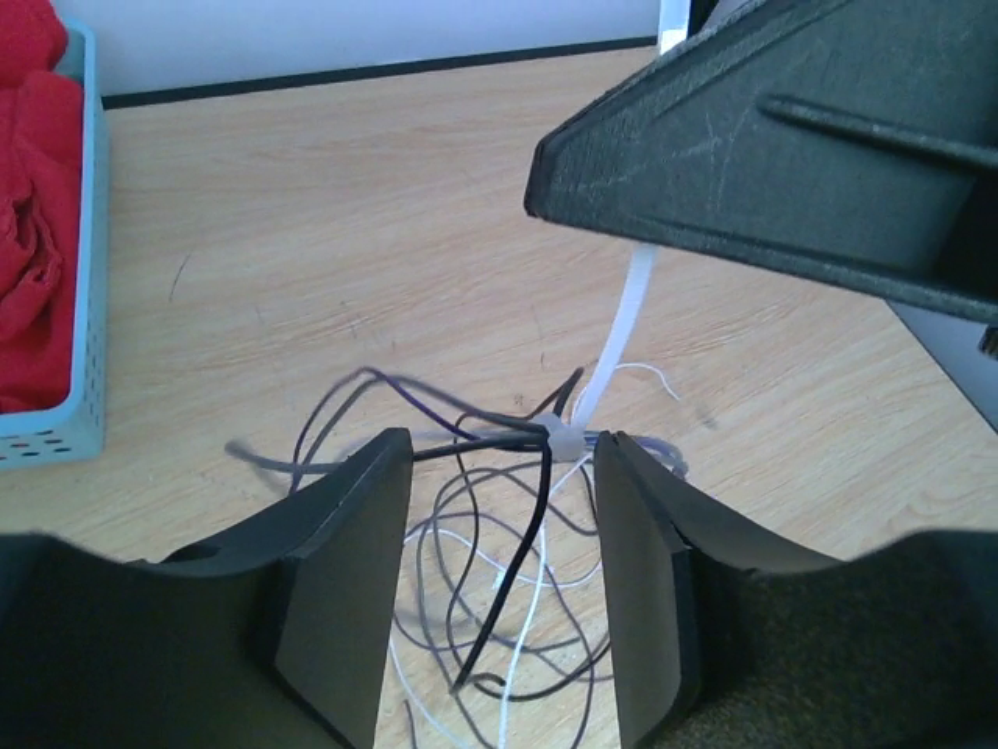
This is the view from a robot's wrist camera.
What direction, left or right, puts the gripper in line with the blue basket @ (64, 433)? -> Left.
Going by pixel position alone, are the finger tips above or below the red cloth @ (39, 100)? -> Below.
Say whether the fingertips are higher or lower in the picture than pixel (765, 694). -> Higher.
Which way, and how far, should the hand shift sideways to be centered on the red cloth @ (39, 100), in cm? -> Left 26.4 centimetres.
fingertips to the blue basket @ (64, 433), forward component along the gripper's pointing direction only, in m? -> About 0.096 metres.
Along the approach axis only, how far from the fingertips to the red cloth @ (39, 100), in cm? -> About 26.9 centimetres.
